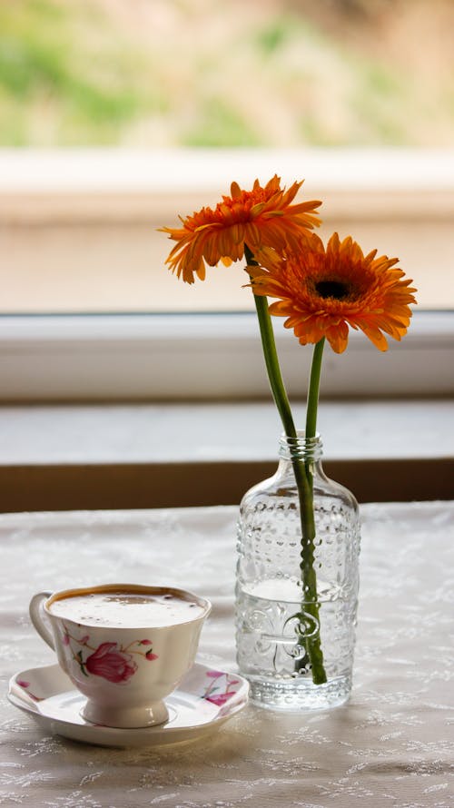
To fit around the white teacup, the fingers should spread 84 mm.
End to end, the clear glass bottle vase spans about 150 mm.
Along its longest axis, the orange gerbera daisy located at (x=335, y=291) measures 84 mm.
